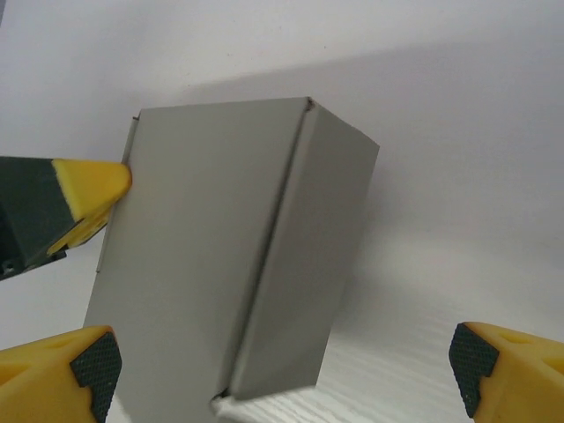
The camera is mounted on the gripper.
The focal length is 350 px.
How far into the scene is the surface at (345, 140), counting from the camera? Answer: Around 12cm
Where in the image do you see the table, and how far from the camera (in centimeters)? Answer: (457, 132), 15cm
